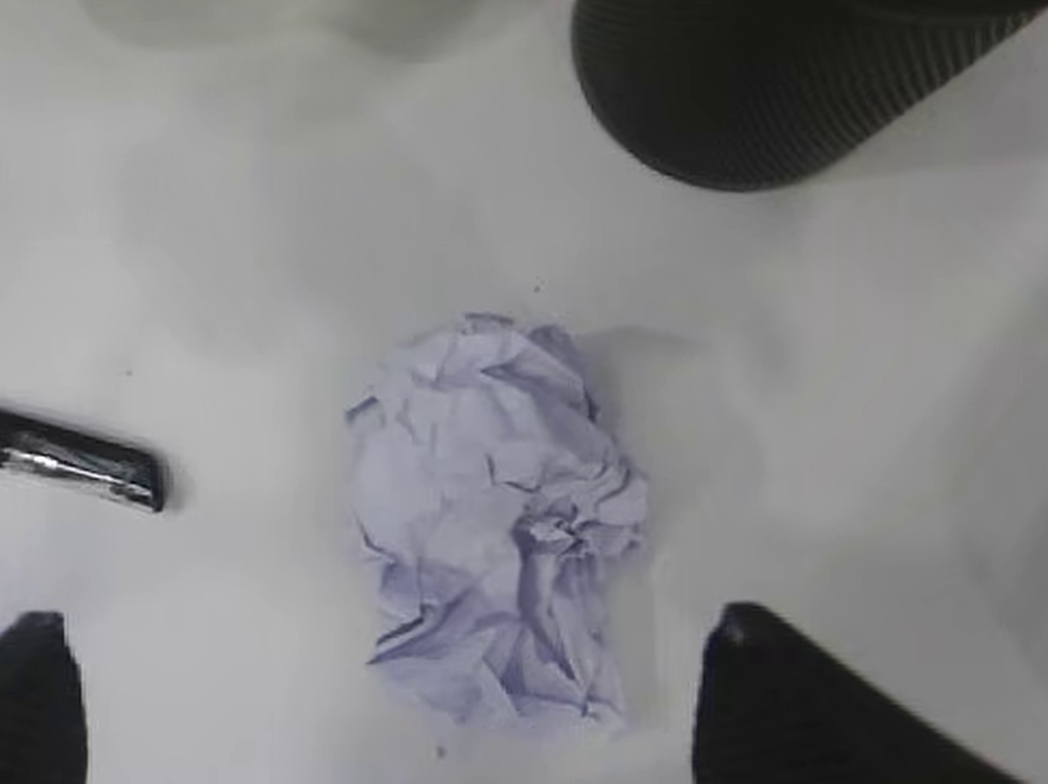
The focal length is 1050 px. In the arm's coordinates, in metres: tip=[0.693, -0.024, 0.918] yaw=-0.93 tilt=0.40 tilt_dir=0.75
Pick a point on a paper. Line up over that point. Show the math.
Paper: at (504, 523)
Spot straight below the gripper: (396, 531)
Error right in the image ≈ 0.022 m
Error up in the image ≈ 0.002 m
Image right, in the arm's axes = (cos(yaw), sin(yaw)) = (cos(-0.93), sin(-0.93)) = (0.598, -0.802)
Image up, in the arm's axes = (-sin(yaw), cos(yaw)) = (0.802, 0.598)
Move = error right * image right + error up * image up = 0.022 * (0.598, -0.802) + 0.002 * (0.802, 0.598) = (0.015, -0.016) m
New position = tip + move = (0.693, -0.024) + (0.015, -0.016) = (0.708, -0.040) m
Length of the move = sqrt(0.015^2 + (-0.016)^2) = 0.022 m
Lined up already (within 0.02 m)? 0.022 >= 0.02, so no
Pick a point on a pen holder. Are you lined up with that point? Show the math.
Pen holder: at (776, 63)
Spot straight below the gripper: (396, 531)
Error right in the image ≈ 0.067 m
Error up in the image ≈ 0.085 m
Image right, in the arm's axes = (cos(yaw), sin(yaw)) = (cos(-0.93), sin(-0.93)) = (0.598, -0.802)
Image up, in the arm's axes = (-sin(yaw), cos(yaw)) = (0.802, 0.598)
Move = error right * image right + error up * image up = 0.067 * (0.598, -0.802) + 0.085 * (0.802, 0.598) = (0.108, -0.003) m
New position = tip + move = (0.693, -0.024) + (0.108, -0.003) = (0.801, -0.027) m
Length of the move = sqrt(0.108^2 + (-0.003)^2) = 0.108 m
Lined up (within 0.02 m)? 0.108 >= 0.02, so no
